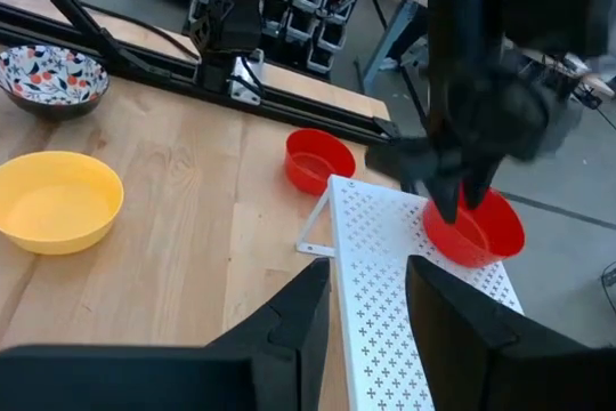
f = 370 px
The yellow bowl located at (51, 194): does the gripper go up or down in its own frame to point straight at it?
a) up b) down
b
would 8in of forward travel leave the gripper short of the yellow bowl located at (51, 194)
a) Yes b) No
a
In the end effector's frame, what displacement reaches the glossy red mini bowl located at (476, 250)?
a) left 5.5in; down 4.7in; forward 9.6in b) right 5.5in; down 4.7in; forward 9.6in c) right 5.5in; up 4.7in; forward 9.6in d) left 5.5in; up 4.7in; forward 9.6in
b
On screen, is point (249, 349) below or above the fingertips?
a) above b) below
b
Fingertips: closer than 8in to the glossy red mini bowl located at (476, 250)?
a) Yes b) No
b
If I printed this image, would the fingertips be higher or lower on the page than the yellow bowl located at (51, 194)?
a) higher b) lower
b
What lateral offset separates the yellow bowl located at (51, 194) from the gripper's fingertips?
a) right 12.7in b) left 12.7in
b
